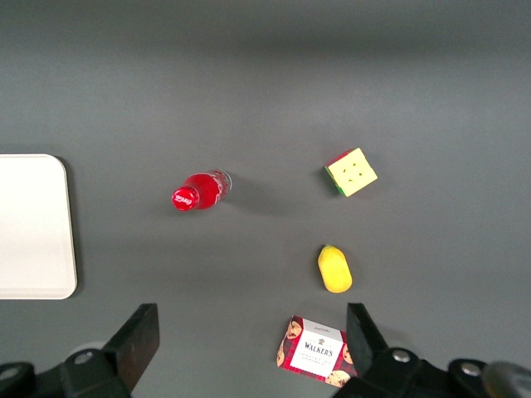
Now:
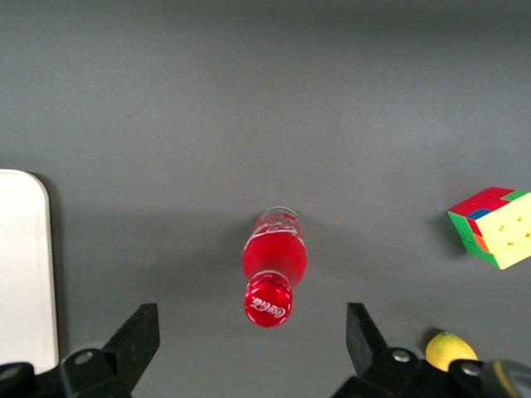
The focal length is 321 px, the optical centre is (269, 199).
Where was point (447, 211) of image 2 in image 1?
[324, 166]
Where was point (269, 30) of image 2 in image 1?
[201, 56]
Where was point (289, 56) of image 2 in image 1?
[215, 72]
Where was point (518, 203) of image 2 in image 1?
[352, 154]
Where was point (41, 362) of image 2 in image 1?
[63, 286]
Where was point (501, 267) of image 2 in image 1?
[347, 195]
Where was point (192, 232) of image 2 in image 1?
[160, 189]
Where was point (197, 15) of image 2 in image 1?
[155, 49]
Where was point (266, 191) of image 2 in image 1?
[207, 159]
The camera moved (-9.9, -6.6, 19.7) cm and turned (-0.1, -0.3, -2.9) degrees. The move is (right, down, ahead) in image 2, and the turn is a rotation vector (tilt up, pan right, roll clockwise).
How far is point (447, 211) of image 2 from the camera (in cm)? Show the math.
In image 1: (324, 166)
Lens distortion: small
Corrected for the turn = (324, 166) rotated by (0.1, 0.3, 2.9) degrees = (327, 168)
Parallax in x = 327 - 447 = -120 px
Pixels from centre = 327 - 269 = 58 px
Depth = (focal length · move right - pixels from centre · move ahead) / parallax = (321 · (-9.9) - 58 · 19.7) / (-120) = (-3177.9 - 1142.6) / (-120) = -4320.5 / (-120) = 36.0 cm
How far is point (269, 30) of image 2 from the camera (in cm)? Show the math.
In image 1: (201, 56)
Lens distortion: small
Corrected for the turn = (201, 56) rotated by (0.1, 0.3, 2.9) degrees = (210, 52)
Parallax in x = 210 - 269 = -59 px
Pixels from centre = 210 - 269 = -59 px
Depth = (focal length · move right - pixels from centre · move ahead) / parallax = (321 · (-9.9) - (-59) · 19.7) / (-59) = (-3177.9 - (-1162.3)) / (-59) = -2015.6 / (-59) = 34.2 cm
